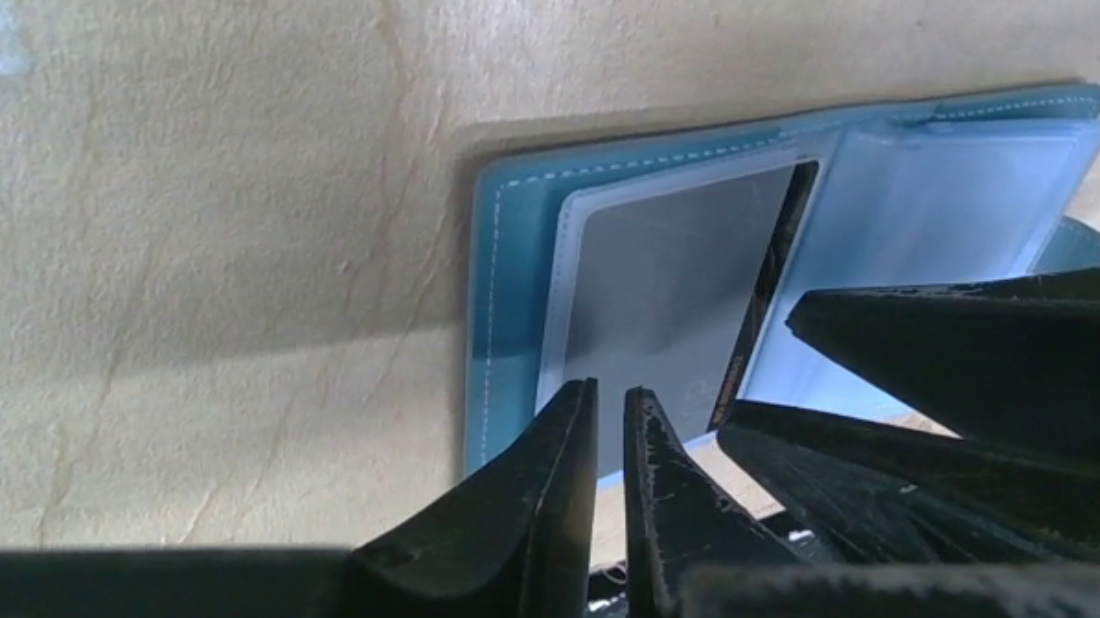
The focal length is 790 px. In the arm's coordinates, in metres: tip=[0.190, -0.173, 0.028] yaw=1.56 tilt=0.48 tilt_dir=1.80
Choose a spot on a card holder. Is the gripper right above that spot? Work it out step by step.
Card holder: pixel (946, 179)
Spot straight below the gripper: (574, 339)
Error right in the image ≈ 0.091 m
Error up in the image ≈ 0.013 m
Image right, in the arm's axes = (cos(yaw), sin(yaw)) = (cos(1.56), sin(1.56)) = (0.011, 1.000)
Image up, in the arm's axes = (-sin(yaw), cos(yaw)) = (-1.000, 0.011)
Move = error right × image right + error up × image up = 0.091 × (0.011, 1.000) + 0.013 × (-1.000, 0.011) = (-0.012, 0.091) m
New position = tip + move = (0.190, -0.173) + (-0.012, 0.091) = (0.178, -0.082) m
Distance to move = √((-0.012)² + 0.091²) = 0.092 m
Lined up (within 0.02 m)? 0.092 ≥ 0.02, so no
